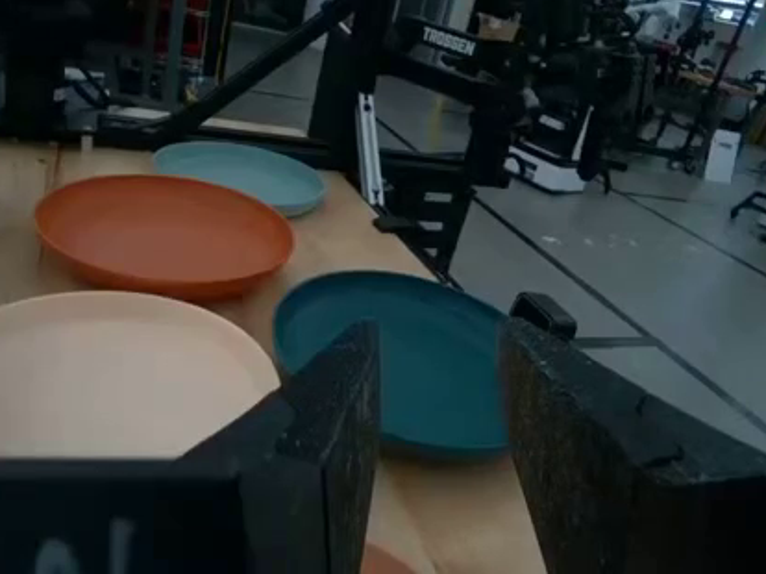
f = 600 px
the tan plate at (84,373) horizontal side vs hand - left
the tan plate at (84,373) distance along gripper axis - 213 mm
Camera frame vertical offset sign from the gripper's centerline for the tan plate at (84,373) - down
